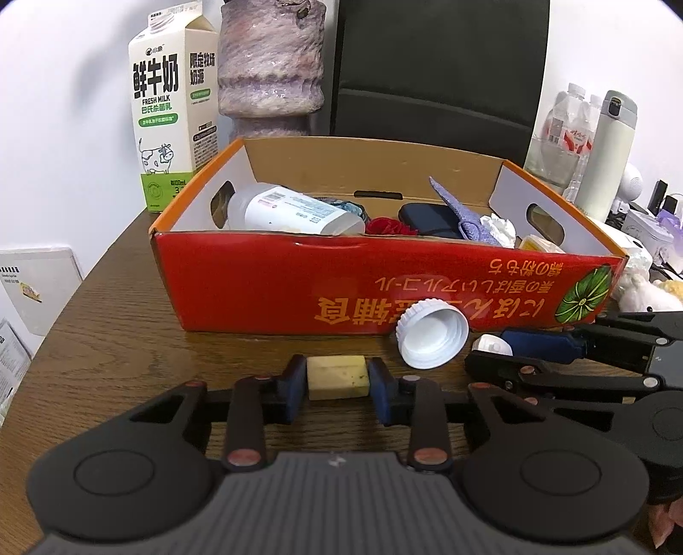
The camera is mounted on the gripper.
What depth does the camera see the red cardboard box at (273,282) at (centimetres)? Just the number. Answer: 16
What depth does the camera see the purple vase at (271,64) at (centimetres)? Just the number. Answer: 27
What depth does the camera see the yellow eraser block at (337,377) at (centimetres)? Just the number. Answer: 14
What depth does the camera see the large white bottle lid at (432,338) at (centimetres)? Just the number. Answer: 18
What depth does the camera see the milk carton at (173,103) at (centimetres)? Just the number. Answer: 24
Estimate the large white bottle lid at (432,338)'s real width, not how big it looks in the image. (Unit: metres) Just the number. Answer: 0.04
